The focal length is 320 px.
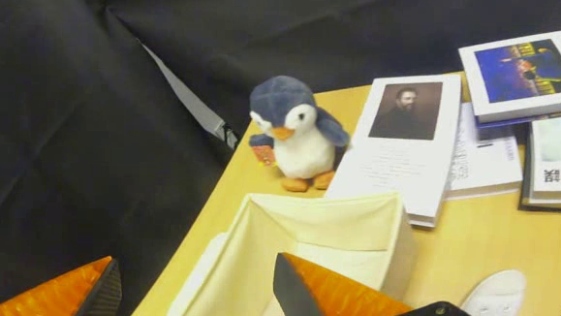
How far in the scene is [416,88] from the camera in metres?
0.503

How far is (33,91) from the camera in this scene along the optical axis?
66.9 cm

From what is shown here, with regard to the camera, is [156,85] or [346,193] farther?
[156,85]

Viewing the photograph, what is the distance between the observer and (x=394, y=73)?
27.29 inches

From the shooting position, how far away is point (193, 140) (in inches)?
41.84

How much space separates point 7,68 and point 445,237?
1070 millimetres

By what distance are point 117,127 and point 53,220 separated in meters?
0.383

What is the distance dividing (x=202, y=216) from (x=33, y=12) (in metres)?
0.836

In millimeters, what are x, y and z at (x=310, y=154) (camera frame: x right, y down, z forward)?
(50, -6, 519)

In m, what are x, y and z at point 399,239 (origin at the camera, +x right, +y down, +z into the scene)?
(0.115, 0.087, 0.276)

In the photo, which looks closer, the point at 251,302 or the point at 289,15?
the point at 251,302

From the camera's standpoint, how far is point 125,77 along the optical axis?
2.810ft

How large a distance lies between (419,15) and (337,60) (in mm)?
247

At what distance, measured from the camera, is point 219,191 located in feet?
2.320

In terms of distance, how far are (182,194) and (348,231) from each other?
78.8 centimetres

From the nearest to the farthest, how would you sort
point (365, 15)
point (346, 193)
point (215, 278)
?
point (215, 278)
point (346, 193)
point (365, 15)

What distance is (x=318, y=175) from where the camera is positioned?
0.566 metres

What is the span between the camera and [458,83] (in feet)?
1.487

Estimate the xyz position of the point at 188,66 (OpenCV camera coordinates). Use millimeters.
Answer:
(-276, -326, 914)

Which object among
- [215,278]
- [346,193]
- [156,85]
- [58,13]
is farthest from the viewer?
[156,85]

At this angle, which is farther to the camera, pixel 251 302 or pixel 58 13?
pixel 58 13

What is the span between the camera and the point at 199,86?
982 millimetres

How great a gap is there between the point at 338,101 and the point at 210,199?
388 mm
